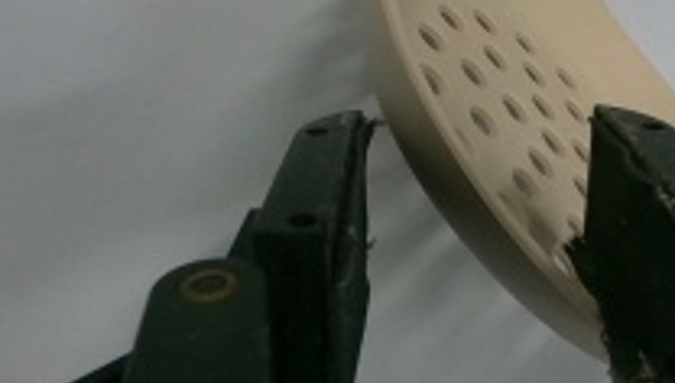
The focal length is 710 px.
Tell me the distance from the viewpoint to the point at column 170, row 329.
66 millimetres.
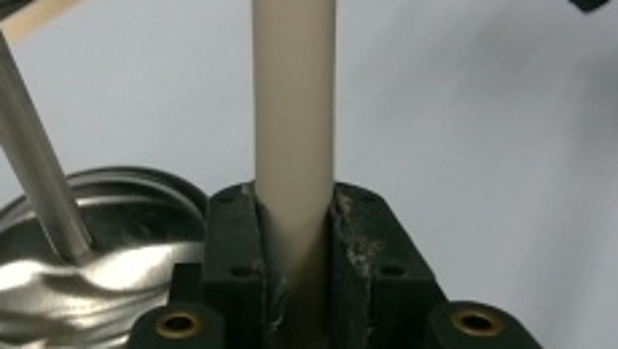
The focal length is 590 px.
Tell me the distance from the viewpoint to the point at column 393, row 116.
385 millimetres.
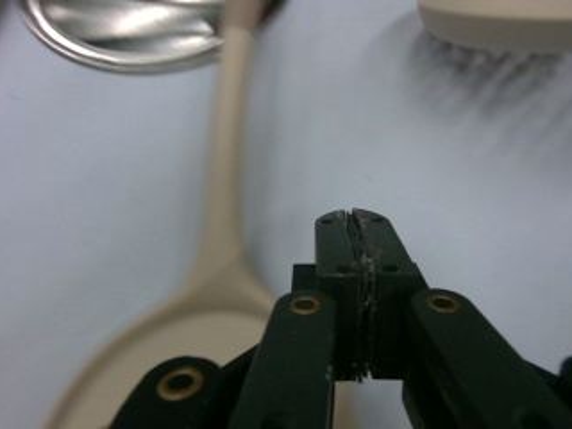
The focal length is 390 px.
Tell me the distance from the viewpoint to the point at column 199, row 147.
181 millimetres.
